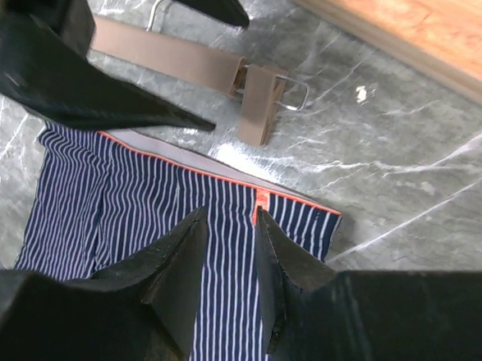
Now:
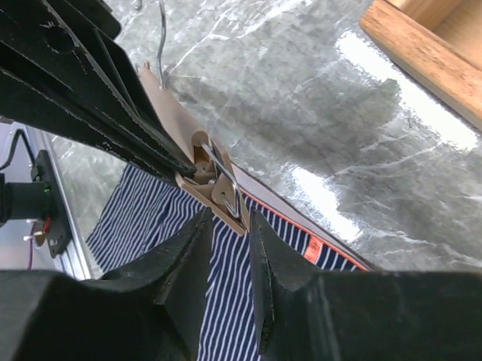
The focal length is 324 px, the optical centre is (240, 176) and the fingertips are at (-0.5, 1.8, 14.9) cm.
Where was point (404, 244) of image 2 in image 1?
[342, 172]
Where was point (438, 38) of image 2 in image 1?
out of view
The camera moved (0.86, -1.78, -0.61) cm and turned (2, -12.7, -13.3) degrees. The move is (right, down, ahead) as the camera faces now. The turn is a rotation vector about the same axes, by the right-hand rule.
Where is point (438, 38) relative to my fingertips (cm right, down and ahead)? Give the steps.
In image 1: out of view, so can't triangulate
Depth by eye ~ 14.9 cm
Right of the camera = (x - centre x) * depth / focal length = (438 - 240) * 14.9 / 324 = 9.1 cm
Down from the camera = (y - centre y) * depth / focal length = (38 - 176) * 14.9 / 324 = -6.3 cm
Offset = (right, down, depth) - fingertips = (9.1, -6.3, 14.9) - (-0.5, 1.8, 14.9) = (9.6, -8.1, 0.0) cm
If I closed now, would that point be between the fingertips? no
